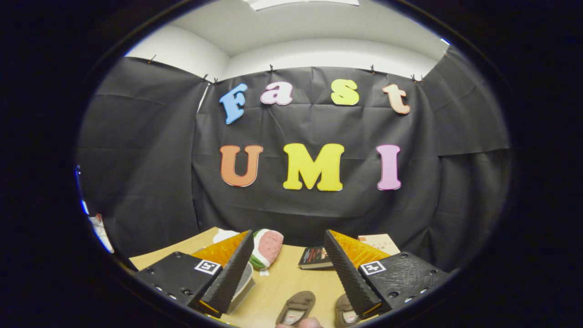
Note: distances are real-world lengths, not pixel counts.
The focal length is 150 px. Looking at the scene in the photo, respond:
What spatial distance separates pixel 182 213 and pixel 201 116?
2.996 feet

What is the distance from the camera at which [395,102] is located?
2.436ft

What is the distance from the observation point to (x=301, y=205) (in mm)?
838

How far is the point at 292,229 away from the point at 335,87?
1102 millimetres

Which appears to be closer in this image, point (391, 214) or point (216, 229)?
point (391, 214)

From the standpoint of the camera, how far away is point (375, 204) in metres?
0.750

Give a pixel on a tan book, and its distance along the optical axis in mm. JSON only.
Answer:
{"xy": [378, 243], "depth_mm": 479}

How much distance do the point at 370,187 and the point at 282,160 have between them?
555 mm

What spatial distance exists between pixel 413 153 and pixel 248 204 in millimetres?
1138

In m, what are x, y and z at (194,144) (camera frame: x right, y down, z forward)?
(-0.814, -0.200, 0.959)

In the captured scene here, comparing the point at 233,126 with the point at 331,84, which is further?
the point at 233,126

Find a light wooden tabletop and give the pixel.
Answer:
(287, 277)

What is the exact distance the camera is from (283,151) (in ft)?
2.897

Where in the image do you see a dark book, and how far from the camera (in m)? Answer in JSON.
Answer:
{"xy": [315, 258], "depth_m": 0.514}

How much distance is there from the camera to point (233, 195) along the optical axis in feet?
2.988

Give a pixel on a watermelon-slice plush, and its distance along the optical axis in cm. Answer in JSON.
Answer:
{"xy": [267, 248], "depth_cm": 52.0}

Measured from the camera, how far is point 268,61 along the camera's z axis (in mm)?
1037

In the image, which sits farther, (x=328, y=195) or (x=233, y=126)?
(x=233, y=126)

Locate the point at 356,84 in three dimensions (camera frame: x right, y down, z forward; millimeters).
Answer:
(430, -658, 812)

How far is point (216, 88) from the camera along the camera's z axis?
1.043 m

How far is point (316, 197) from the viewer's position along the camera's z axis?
32.58 inches
